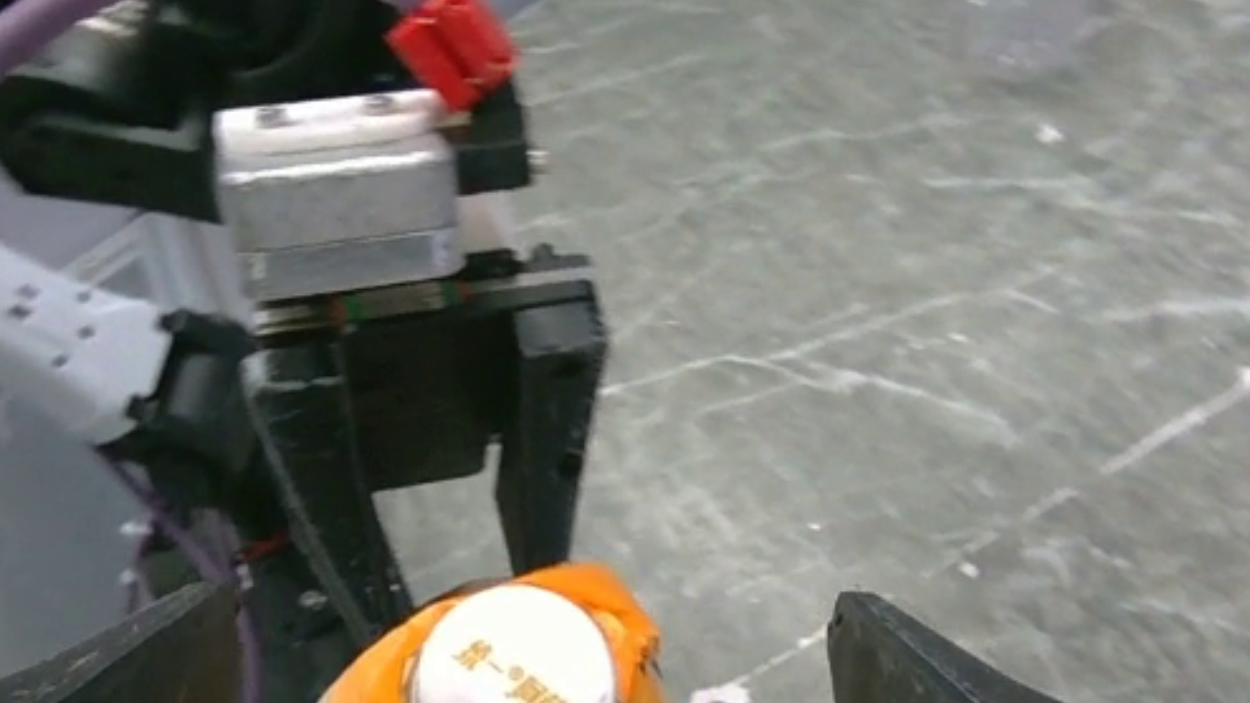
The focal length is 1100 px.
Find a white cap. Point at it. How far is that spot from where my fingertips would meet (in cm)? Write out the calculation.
Where the fingertips would meet: pixel (528, 613), depth ≈ 14.9 cm
White cap: pixel (509, 671), depth ≈ 16.1 cm
Ahead = object depth - fingertip depth = 16.1 - 14.9 = 1.2 cm
Right of the fingertips ≈ -0.3 cm
Down from the fingertips ≈ 1.0 cm
Distance = sqrt(ahead^2 + right^2 + down^2) = sqrt(1.2^2 + (-0.3)^2 + 1.0^2) = 1.6 cm
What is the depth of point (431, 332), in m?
0.253
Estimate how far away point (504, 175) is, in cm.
20.8
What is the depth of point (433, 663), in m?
0.162
